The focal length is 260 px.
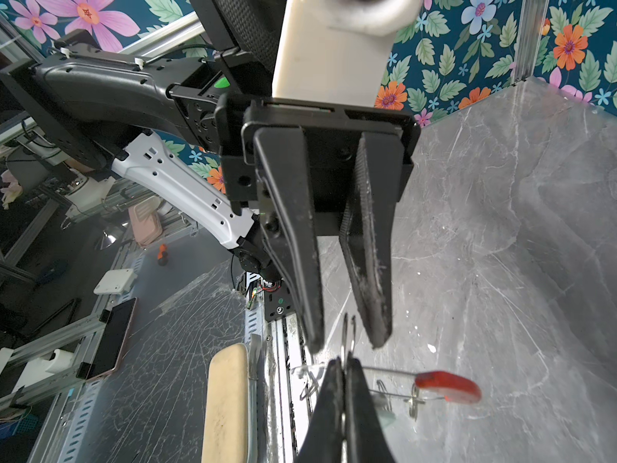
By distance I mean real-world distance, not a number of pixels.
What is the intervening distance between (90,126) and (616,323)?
69.1cm

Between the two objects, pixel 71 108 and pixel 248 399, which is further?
pixel 248 399

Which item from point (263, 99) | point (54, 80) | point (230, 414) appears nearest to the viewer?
point (263, 99)

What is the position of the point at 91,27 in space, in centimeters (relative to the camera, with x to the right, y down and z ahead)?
(-39.8, -35.7, 53.4)

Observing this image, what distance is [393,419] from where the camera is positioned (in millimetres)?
344

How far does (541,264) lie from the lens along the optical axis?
371mm

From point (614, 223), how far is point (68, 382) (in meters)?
1.09

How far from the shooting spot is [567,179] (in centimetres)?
42.5

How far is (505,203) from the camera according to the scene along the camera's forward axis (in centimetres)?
45.3

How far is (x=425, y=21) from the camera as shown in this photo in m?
0.57

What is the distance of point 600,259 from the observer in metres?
0.34

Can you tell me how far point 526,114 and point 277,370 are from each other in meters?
0.76

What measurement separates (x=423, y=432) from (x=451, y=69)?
2.523ft

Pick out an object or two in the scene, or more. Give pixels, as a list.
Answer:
- keyring (389, 371)
- small silver split ring (348, 335)

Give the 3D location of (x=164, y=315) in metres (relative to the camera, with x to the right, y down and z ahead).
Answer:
(-0.326, 0.180, 0.659)

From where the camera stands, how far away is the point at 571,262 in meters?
0.35

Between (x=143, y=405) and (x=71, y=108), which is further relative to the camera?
(x=143, y=405)

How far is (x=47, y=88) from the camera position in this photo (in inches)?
11.15
